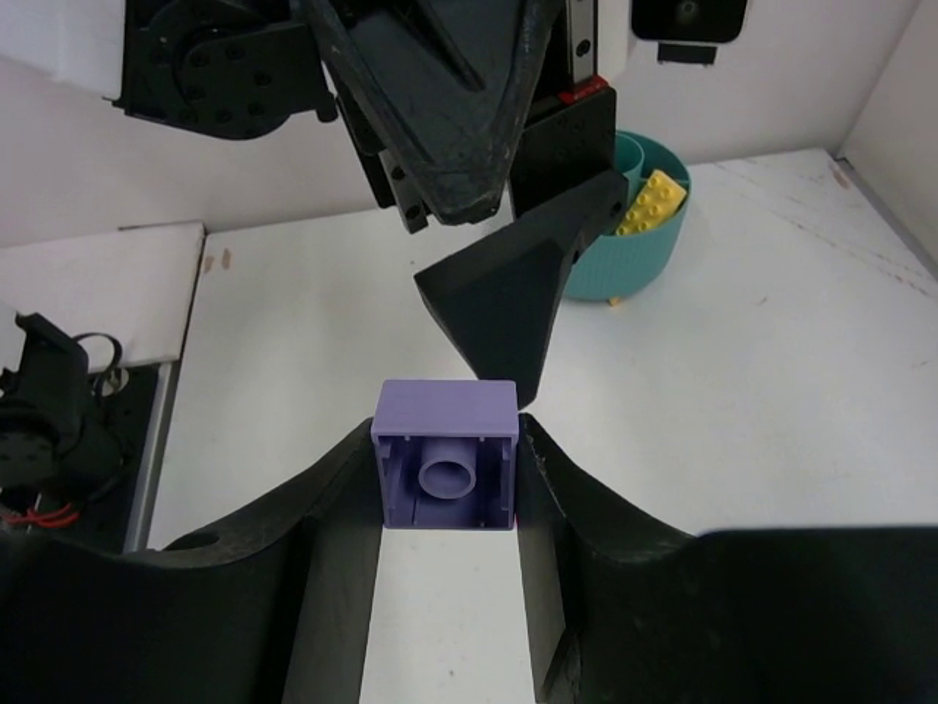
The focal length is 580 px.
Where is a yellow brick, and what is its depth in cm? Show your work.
Pixel: (663, 194)
Edges: (639, 231), (672, 180)
Span in pixels = sqrt((672 - 639)**2 + (231 - 180)**2) = 61 px
Actual span ~ 4.6 cm
Distance = focal length * actual span / span in pixels = 580 * 4.6 / 61 = 43.7 cm
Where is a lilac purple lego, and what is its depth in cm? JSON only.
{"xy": [444, 436], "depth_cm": 12.4}
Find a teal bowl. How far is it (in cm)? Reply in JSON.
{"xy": [617, 267], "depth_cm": 47.9}
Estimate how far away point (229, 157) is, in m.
0.58
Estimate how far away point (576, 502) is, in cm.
8.9
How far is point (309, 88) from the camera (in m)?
0.24
